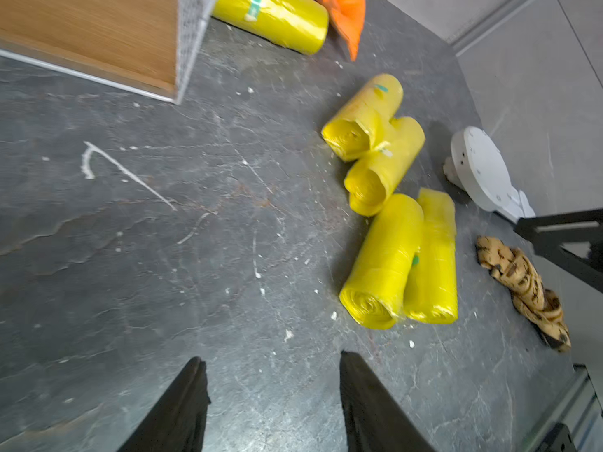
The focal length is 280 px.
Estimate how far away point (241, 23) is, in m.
0.280
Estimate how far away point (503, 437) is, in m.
0.337
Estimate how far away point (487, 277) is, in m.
0.434
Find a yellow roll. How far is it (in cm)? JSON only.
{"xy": [372, 292], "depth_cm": 22.9}
